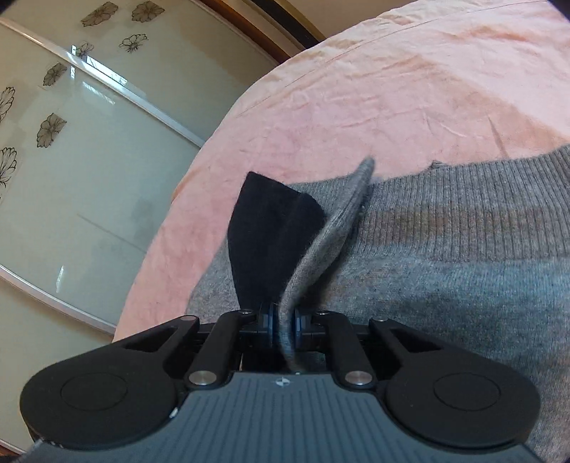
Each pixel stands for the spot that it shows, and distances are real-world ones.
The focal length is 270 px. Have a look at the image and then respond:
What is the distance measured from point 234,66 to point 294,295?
4.329 feet

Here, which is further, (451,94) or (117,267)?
(117,267)

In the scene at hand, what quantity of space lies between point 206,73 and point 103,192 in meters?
0.690

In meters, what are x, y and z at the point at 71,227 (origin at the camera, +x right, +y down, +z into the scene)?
(-0.664, -0.034, 0.641)

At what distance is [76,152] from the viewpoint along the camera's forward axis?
642 mm

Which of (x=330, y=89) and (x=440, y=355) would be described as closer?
(x=440, y=355)

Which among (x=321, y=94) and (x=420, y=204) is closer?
(x=420, y=204)

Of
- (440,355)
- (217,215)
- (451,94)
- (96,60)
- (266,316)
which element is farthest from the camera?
(96,60)

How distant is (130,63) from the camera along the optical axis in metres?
0.751

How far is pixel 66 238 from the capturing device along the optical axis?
62.9cm

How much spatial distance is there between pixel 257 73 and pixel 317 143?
119.9cm

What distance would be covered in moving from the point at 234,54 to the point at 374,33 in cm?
106.3

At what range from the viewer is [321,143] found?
0.259m

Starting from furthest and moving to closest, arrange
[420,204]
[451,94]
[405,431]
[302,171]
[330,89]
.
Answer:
[330,89] > [302,171] > [451,94] > [420,204] > [405,431]

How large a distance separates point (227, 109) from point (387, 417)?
1.201m

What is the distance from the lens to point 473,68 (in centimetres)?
14.4

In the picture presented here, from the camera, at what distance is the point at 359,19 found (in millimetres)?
859

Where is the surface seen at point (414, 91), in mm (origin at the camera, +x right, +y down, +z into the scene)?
(119, -133, 190)

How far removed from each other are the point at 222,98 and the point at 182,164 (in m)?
0.387

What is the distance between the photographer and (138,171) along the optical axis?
0.790 meters

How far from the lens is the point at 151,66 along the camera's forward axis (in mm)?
812

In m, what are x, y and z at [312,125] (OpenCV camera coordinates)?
(0.036, -0.135, 0.295)

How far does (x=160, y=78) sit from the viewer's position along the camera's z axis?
83.9 cm
